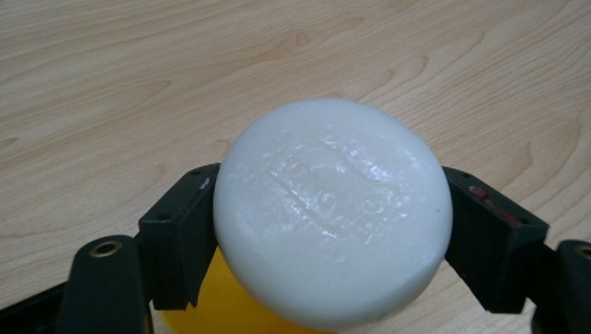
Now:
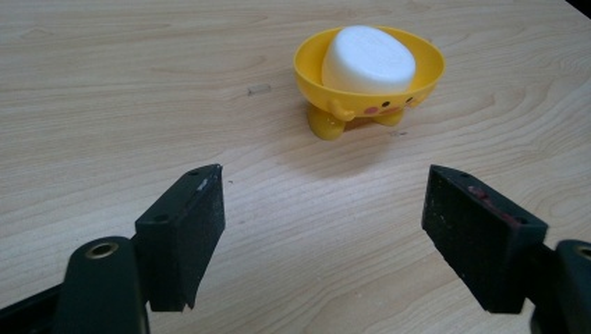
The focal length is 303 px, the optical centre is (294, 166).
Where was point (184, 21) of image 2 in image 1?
[41, 125]
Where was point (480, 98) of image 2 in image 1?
[509, 157]
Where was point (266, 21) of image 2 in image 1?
[169, 91]
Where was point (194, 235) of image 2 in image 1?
on the gripper
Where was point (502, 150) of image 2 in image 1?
hidden
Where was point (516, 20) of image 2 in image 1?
out of view
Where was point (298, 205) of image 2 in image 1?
out of view
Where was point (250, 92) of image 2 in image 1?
hidden
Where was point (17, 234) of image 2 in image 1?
out of view
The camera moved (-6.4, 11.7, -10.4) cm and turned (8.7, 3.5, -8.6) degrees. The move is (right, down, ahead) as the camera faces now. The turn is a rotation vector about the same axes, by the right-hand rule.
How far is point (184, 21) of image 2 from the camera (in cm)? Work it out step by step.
Same point in image 1: (41, 125)
Lens distortion: small
Corrected for the turn = (41, 125) rotated by (-8.7, -3.5, 8.6) degrees = (19, 130)
Disparity in x = 19 − 184 = -165 px
Pixels from centre = 19 − 294 = -275 px
Depth = (focal length × move right − pixels from centre × move ahead) / disparity = (303 × (-6.4) − (-275) × (-10.4)) / (-165) = (-1939.2 − 2860) / (-165) = -4799.2 / (-165) = 29.1 cm
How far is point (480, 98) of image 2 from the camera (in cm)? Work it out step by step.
Same point in image 1: (509, 157)
Lens distortion: small
Corrected for the turn = (509, 157) rotated by (-8.7, -3.5, 8.6) degrees = (481, 233)
Disparity in y = 233 − 98 = 135 px
Pixels from centre = 233 − 166 = 67 px
Depth = (focal length × move down − pixels from centre × move ahead) / disparity = (303 × 11.7 − 67 × (-10.4)) / 135 = (3545.1 − (-696.8)) / 135 = 4241.9 / 135 = 31.4 cm
